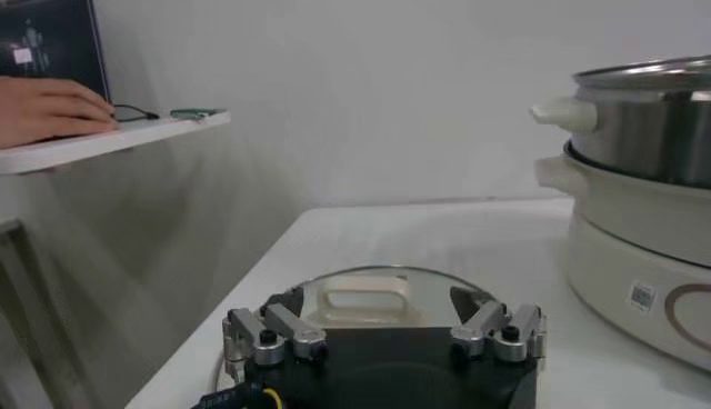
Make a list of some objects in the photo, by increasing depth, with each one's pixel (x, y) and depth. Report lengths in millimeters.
stainless steel steamer pot: [651, 120]; 255 mm
white electric cooker: [636, 163]; 273 mm
white shelf board: [52, 153]; 344 mm
glass pot lid: [369, 296]; 347 mm
green object: [191, 113]; 533 mm
black laptop: [39, 38]; 619 mm

